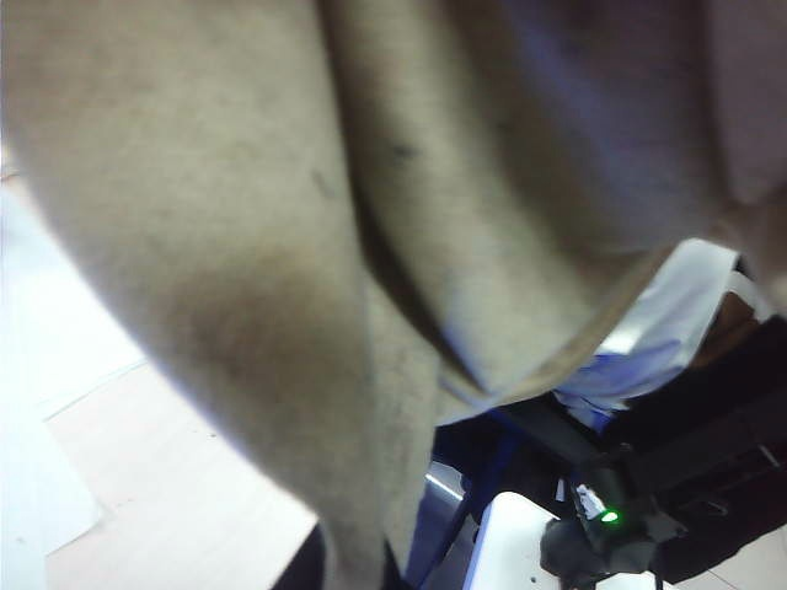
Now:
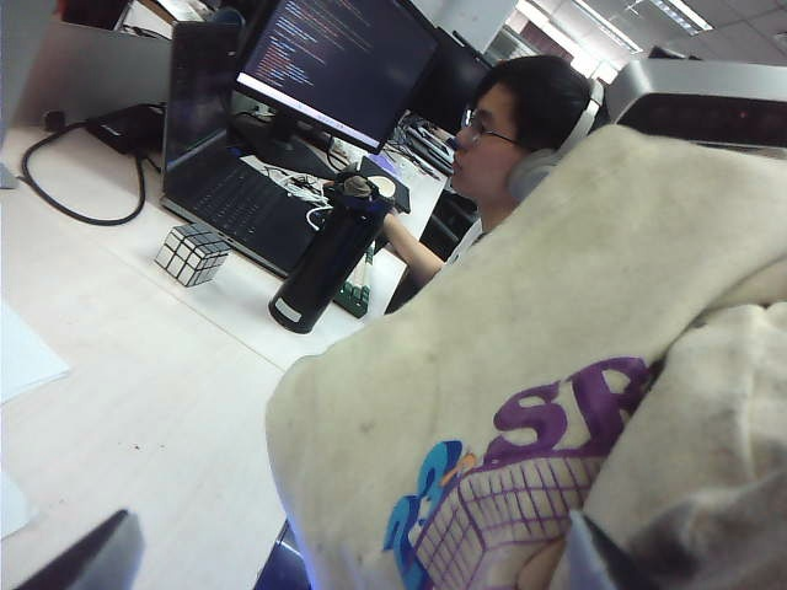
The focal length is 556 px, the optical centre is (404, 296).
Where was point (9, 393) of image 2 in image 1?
[87, 386]
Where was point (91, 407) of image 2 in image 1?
[170, 394]
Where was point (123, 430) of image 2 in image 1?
[201, 417]
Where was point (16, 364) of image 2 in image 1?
[98, 353]
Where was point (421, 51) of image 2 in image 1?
out of view
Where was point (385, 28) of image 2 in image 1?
out of view
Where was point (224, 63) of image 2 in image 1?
out of view
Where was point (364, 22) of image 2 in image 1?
out of view
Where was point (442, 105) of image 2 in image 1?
out of view
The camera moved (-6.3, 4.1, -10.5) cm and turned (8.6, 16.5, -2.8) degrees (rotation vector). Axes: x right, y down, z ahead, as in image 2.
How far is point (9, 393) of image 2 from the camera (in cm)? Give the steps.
Match in image 1: (87, 386)
Lens distortion: small
Without the rotation = (87, 386) rotated by (-8.6, -16.5, 2.8) degrees = (-205, 486)
Parallax in x = -205 - 9 = -214 px
Pixels from centre = -205 - 404 = -609 px
Depth = (focal length * move right - pixels from centre * move ahead) / parallax = (556 * (-6.3) - (-609) * (-10.5)) / (-214) = (-3502.8 - 6394.5) / (-214) = -9897.3 / (-214) = 46.2 cm
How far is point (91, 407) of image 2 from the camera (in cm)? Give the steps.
Match in image 1: (170, 394)
Lens distortion: small
Without the rotation = (170, 394) rotated by (-8.6, -16.5, 2.8) degrees = (-77, 494)
Parallax in x = -77 - 91 = -168 px
Pixels from centre = -77 - 404 = -481 px
Depth = (focal length * move right - pixels from centre * move ahead) / parallax = (556 * (-6.3) - (-481) * (-10.5)) / (-168) = (-3502.8 - 5050.5) / (-168) = -8553.3 / (-168) = 50.9 cm
